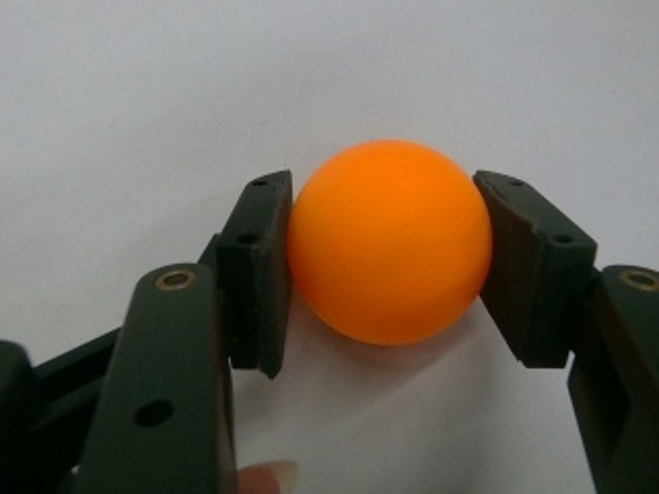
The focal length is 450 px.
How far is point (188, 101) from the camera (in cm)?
12.2
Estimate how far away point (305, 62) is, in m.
0.133
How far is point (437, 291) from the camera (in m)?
0.081
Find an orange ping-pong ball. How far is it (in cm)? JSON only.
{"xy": [388, 231], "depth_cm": 8.0}
